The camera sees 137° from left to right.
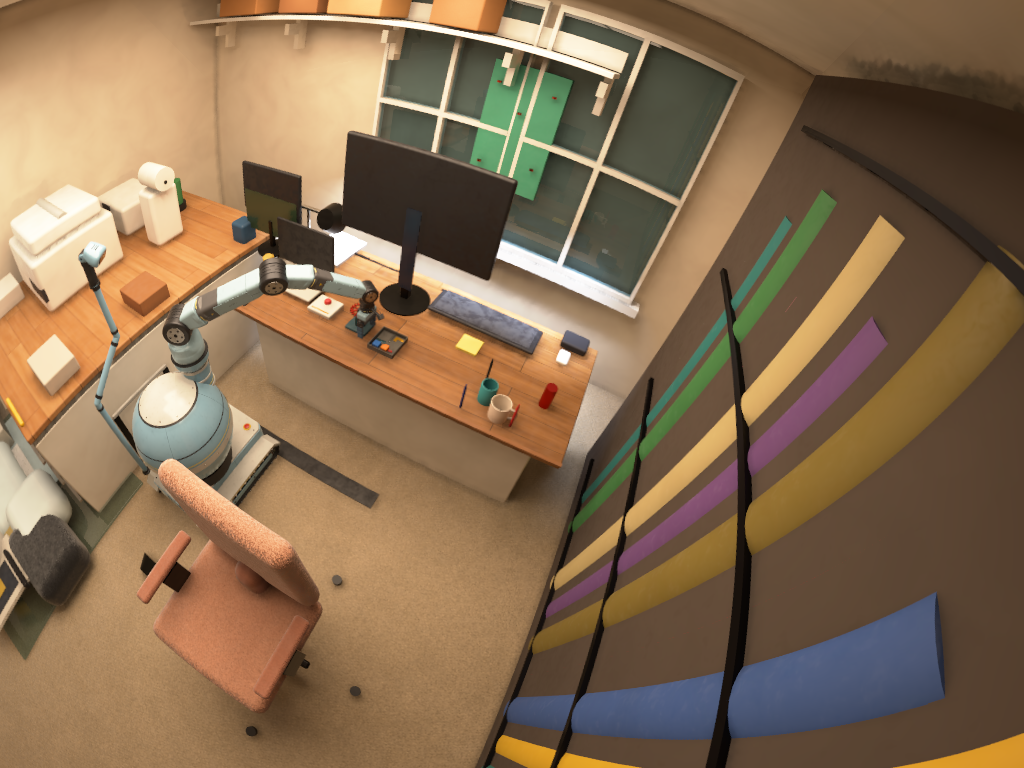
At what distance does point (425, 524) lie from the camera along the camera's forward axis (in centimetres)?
220.7

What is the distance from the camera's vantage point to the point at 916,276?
46.1 centimetres

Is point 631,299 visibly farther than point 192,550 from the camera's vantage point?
Yes

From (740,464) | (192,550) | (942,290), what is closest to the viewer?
(942,290)

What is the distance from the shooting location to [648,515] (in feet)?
4.144

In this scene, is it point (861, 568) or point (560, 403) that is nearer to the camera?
point (861, 568)

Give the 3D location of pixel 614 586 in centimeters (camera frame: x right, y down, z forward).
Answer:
(32.6, 64.4, 123.5)

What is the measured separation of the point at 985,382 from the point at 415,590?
7.305 ft

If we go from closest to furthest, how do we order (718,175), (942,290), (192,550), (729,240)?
(942,290) → (729,240) → (192,550) → (718,175)

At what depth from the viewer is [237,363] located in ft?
8.270

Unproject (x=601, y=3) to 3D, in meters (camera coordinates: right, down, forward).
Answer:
(0.457, -1.941, 1.548)

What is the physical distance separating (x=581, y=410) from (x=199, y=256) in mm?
2758

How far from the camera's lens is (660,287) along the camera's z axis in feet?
8.370

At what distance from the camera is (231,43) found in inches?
79.56

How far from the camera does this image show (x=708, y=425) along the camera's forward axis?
3.730 ft

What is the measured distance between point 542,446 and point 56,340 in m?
2.504

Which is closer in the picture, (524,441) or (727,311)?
(727,311)

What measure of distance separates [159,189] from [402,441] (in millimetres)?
2139

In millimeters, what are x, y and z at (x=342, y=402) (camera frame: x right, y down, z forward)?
(-962, 105, 2307)

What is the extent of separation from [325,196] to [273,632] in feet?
9.745

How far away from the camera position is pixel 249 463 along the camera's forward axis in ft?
6.492

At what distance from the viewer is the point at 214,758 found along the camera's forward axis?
1061mm

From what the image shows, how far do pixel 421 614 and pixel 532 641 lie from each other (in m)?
0.565
